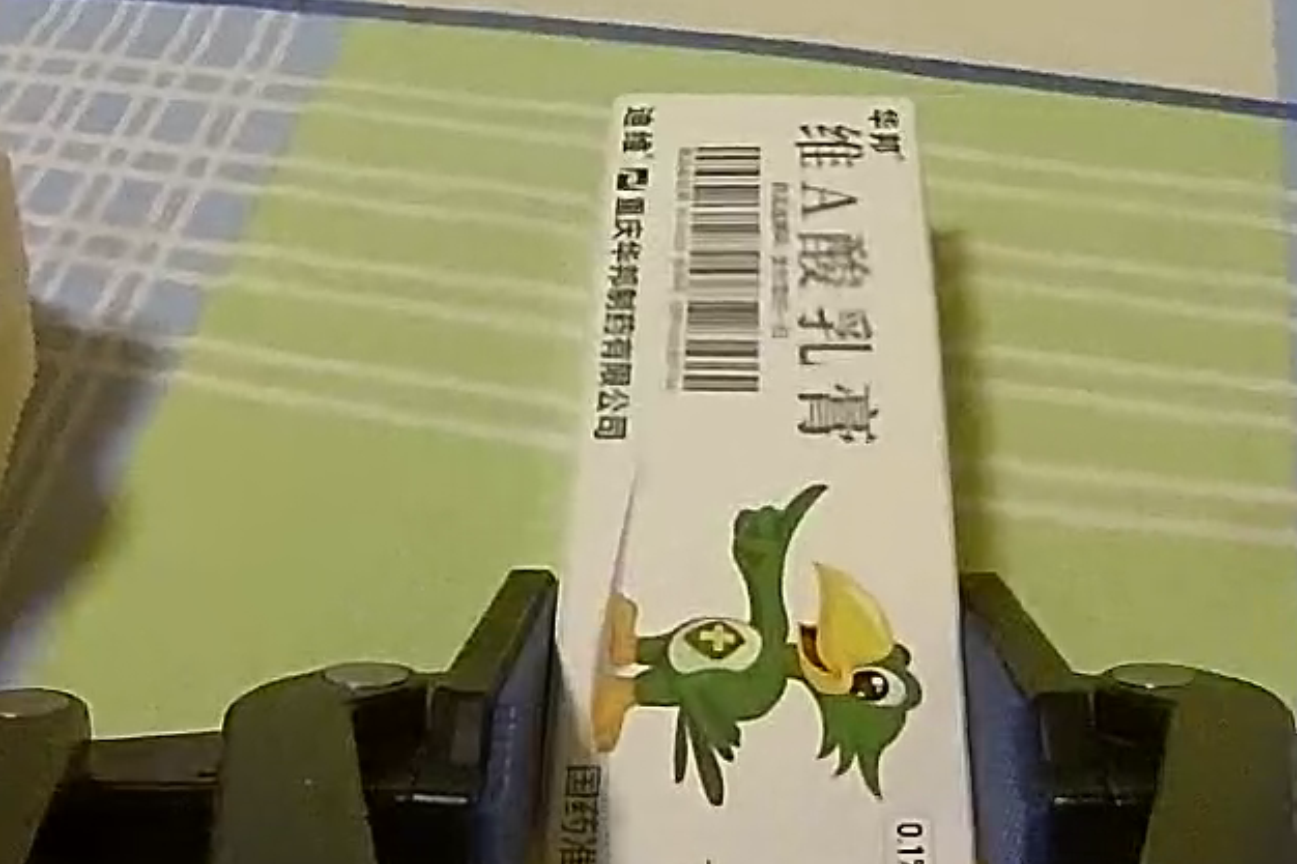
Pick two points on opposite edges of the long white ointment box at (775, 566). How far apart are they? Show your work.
Real span ≈ 3.5 cm
Edge pixels: (562, 566), (958, 566)
Span in the image = 958 - 562 = 396 px
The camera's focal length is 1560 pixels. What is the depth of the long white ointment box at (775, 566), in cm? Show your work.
Distance = focal length · real span / span in the image = 1560 · 3.5 / 396 = 13.8 cm
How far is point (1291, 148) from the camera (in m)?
0.224
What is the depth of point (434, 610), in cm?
17.6
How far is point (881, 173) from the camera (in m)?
0.167
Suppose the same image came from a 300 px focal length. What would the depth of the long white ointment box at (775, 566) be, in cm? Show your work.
Distance = focal length · real span / span in the image = 300 · 3.5 / 396 = 2.7 cm
